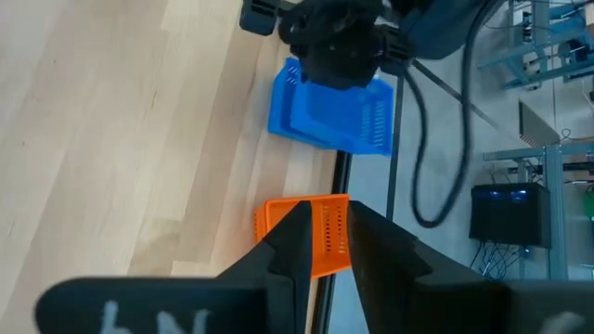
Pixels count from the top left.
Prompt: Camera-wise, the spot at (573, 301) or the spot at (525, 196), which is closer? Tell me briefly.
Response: the spot at (573, 301)

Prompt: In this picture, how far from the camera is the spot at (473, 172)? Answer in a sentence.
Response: Its depth is about 2.61 metres.

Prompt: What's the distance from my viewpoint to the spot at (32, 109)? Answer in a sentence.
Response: The spot at (32, 109) sits about 0.31 metres away.

